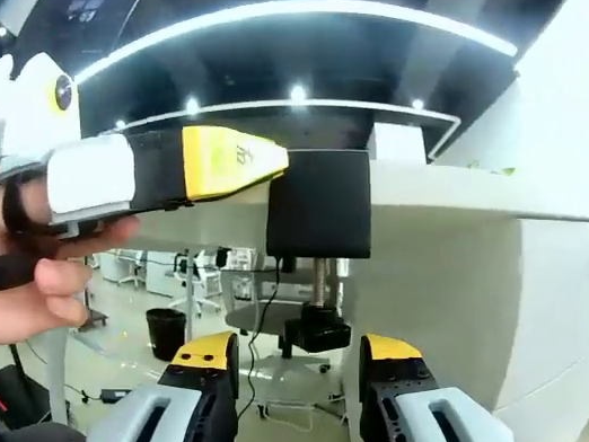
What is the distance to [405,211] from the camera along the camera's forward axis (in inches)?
4.68

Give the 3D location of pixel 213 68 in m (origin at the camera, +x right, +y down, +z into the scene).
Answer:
(-1.062, -1.981, 2.504)

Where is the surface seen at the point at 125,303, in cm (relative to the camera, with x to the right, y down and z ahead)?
(-169.9, 82.6, 184.4)

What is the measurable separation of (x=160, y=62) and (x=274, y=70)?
1.541m

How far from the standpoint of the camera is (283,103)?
121.74 inches

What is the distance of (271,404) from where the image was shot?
2.638 ft

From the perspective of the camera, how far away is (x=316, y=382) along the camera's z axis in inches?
39.15

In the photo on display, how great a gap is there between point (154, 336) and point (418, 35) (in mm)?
3474

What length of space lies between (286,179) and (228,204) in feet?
0.104

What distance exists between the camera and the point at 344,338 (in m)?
0.111

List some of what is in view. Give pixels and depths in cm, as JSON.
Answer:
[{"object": "black fixture", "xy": [319, 220], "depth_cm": 10.8}, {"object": "retaining clip", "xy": [318, 321], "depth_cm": 11.7}]

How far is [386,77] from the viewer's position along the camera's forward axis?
8.227 ft

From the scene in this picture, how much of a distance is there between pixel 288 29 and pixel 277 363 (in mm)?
2946

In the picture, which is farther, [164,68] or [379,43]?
[164,68]

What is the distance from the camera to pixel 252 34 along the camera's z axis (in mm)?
2010

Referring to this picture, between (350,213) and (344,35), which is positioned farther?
(344,35)

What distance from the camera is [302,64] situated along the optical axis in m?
2.497

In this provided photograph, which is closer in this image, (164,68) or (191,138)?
(191,138)
